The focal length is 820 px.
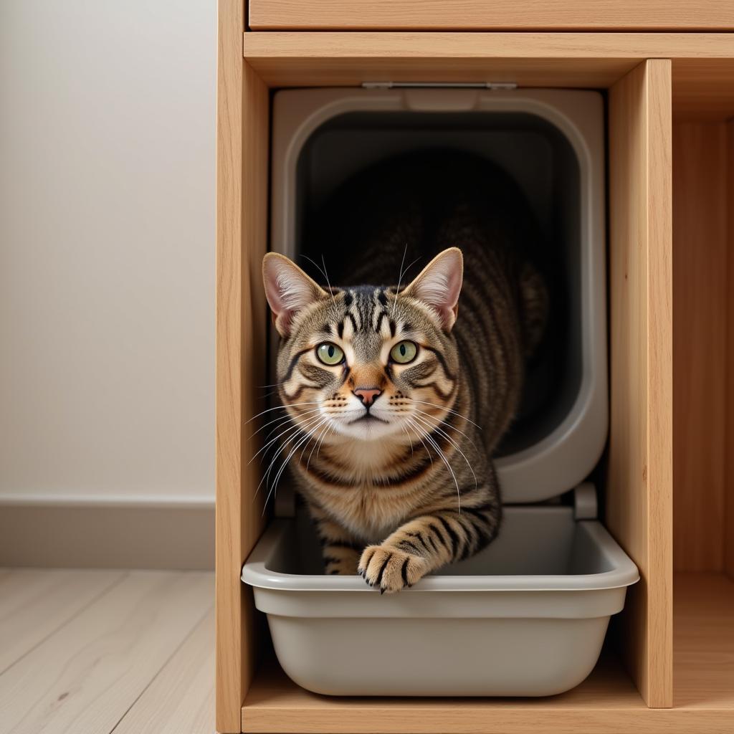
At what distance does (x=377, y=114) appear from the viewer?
4.70 ft

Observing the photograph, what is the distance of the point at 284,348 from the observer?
3.69 feet

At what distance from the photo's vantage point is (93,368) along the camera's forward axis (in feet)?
5.66

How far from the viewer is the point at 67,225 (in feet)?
5.59

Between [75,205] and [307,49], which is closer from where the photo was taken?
[307,49]

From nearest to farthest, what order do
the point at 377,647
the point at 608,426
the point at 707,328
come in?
1. the point at 377,647
2. the point at 608,426
3. the point at 707,328

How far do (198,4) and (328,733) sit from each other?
4.58 feet

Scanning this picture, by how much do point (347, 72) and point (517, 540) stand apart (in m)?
0.75

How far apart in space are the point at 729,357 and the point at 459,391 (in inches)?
25.5

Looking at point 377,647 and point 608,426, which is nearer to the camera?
point 377,647

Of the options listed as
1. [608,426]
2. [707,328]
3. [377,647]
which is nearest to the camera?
[377,647]

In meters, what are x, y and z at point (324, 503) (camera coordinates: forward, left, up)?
(1.15, 0.06, -0.19)

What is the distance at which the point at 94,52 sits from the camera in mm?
1685

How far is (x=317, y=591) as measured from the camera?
957 millimetres

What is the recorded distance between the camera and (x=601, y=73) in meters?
1.10

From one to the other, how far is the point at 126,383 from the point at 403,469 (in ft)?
2.75

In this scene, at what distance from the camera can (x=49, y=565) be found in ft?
5.62

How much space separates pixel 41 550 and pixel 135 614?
38 centimetres

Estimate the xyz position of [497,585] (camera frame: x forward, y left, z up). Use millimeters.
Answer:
(955, -153, -256)

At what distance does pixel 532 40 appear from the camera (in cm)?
99

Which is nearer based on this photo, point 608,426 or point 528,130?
point 608,426

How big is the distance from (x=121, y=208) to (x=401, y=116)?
632 millimetres

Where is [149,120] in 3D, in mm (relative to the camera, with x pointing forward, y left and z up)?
(1691, 451, 511)
